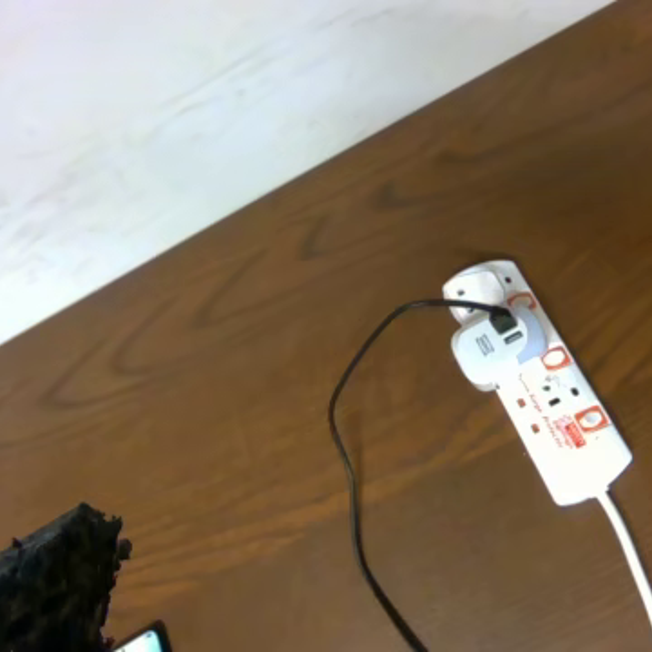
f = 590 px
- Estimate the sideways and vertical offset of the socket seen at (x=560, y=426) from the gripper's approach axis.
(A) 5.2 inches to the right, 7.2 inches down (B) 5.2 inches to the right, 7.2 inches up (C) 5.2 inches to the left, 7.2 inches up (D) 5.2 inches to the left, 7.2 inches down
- A
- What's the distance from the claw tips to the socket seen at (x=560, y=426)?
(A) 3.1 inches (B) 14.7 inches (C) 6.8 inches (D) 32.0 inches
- B
